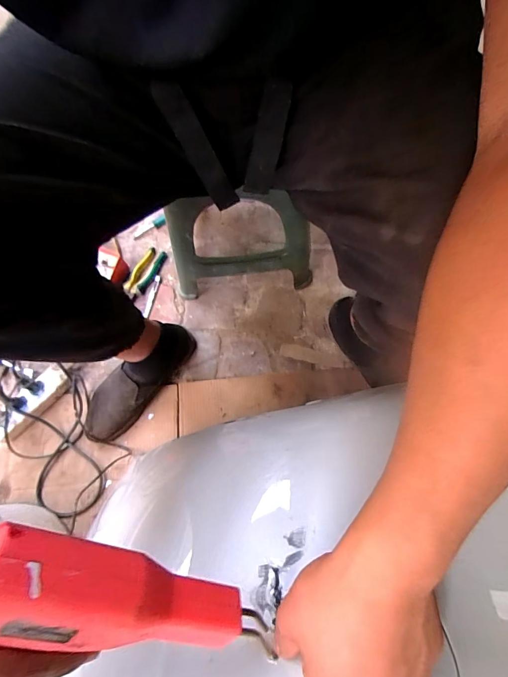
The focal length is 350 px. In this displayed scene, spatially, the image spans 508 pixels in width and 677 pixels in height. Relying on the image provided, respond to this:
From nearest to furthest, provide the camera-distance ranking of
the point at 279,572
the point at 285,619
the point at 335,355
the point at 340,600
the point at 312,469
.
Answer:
the point at 340,600 → the point at 285,619 → the point at 279,572 → the point at 312,469 → the point at 335,355

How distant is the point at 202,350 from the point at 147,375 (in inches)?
5.42

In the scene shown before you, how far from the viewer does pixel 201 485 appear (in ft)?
1.530

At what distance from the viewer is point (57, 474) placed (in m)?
0.687

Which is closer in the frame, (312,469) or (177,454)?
(312,469)

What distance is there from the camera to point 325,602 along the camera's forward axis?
0.653 ft

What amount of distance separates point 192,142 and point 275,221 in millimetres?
518

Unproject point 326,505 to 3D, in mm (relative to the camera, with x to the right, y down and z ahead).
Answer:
(72, 165, 345)

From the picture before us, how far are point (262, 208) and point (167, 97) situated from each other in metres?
0.569

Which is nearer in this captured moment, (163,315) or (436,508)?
(436,508)

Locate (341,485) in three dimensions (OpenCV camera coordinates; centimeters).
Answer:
(8.7, 14.8, 35.0)

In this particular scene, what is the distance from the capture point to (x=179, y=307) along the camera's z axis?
81.6 centimetres

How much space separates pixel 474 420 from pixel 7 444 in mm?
801

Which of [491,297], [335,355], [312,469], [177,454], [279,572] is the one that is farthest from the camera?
[335,355]

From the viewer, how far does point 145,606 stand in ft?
0.658

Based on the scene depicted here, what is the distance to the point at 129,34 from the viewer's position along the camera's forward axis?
23.6cm

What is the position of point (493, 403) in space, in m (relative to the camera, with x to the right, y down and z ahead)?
(0.111, 0.030, 0.162)

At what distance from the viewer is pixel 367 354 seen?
651 millimetres

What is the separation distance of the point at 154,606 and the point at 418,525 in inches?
6.21

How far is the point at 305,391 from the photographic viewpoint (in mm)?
726

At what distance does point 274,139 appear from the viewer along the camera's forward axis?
37.3cm

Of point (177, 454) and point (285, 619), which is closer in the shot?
point (285, 619)

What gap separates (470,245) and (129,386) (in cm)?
63.1
